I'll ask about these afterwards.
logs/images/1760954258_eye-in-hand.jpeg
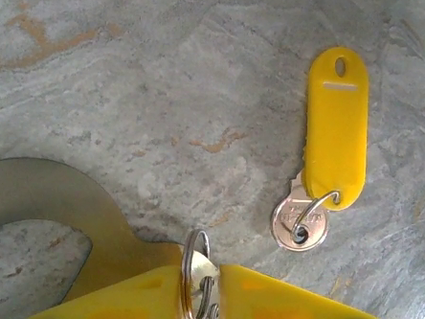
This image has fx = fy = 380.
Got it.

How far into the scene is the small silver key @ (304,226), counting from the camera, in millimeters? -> 115
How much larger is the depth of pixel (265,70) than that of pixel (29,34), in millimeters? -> 26
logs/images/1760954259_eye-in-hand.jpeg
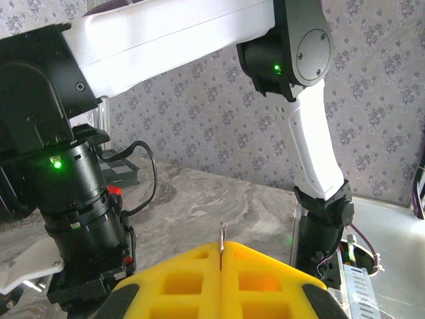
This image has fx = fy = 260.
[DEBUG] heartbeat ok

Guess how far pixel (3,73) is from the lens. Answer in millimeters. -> 153
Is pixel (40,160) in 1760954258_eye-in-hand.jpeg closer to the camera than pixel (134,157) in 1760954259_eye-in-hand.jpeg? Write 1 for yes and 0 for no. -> 1
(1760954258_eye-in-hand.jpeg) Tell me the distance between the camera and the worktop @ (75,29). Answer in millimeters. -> 83
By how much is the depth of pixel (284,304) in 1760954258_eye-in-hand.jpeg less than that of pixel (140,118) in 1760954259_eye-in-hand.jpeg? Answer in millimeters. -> 854
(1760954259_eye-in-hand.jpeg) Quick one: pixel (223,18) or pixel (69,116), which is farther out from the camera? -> pixel (223,18)
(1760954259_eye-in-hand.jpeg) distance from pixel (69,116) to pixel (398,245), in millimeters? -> 627
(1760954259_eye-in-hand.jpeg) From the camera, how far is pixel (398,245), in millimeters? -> 530
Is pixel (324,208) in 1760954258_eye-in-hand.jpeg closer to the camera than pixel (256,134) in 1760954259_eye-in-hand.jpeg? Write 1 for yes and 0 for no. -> 1
